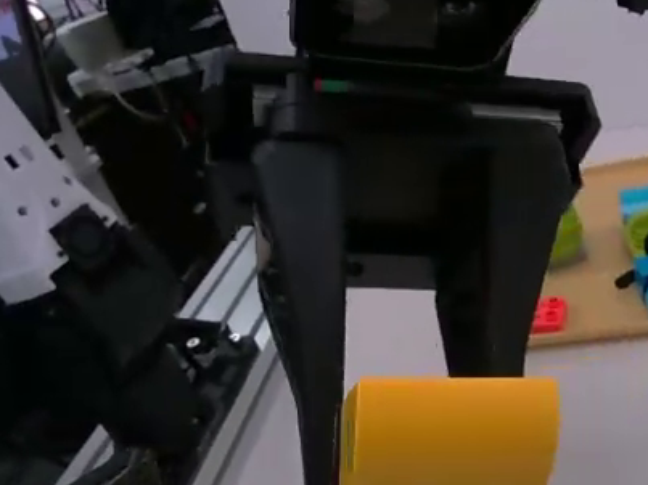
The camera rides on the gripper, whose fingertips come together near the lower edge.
how far to the yellow block from the fingertips
Answer in centimeters.
0.9 centimeters.
